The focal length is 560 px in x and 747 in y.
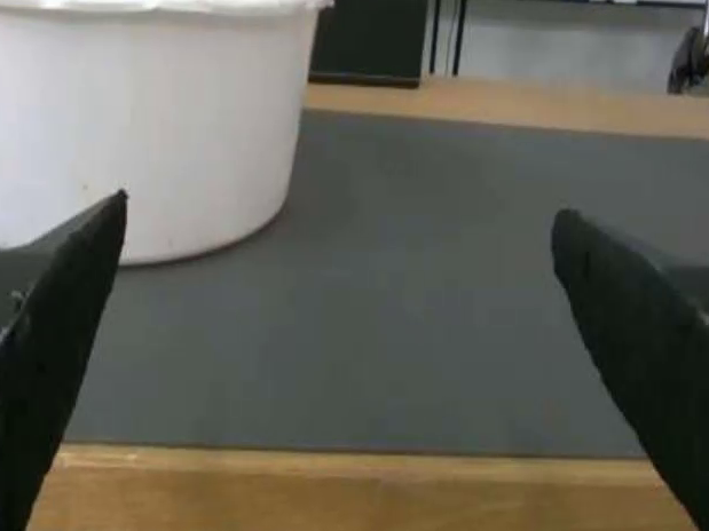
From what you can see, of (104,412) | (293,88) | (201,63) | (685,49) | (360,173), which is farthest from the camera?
(685,49)

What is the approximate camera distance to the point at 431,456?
0.654ft

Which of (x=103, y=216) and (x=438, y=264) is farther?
(x=438, y=264)

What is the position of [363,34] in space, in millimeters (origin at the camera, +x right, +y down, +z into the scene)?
(10, -204, 654)

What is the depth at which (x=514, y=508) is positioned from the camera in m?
0.205

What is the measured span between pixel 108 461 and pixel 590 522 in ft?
0.549

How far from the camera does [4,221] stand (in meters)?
0.238

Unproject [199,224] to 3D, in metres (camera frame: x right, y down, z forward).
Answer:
(-0.074, -0.015, 0.263)

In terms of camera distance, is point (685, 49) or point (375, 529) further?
point (685, 49)

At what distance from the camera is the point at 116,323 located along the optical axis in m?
0.223

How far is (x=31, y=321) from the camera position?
0.085 metres

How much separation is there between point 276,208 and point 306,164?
3.76 inches

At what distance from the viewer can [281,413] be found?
201mm

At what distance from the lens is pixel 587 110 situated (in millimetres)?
680

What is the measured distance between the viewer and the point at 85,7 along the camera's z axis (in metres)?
0.192

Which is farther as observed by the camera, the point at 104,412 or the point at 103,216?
the point at 104,412

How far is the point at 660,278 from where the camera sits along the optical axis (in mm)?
104

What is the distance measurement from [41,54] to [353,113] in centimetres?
36.0

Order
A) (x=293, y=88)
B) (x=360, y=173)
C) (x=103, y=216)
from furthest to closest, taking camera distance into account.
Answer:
(x=360, y=173)
(x=293, y=88)
(x=103, y=216)

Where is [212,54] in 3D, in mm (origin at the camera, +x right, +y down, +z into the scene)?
(-59, -67, 228)

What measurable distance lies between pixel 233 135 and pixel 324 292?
0.070 meters

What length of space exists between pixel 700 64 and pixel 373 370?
230.5 centimetres

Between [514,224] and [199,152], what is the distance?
200 mm
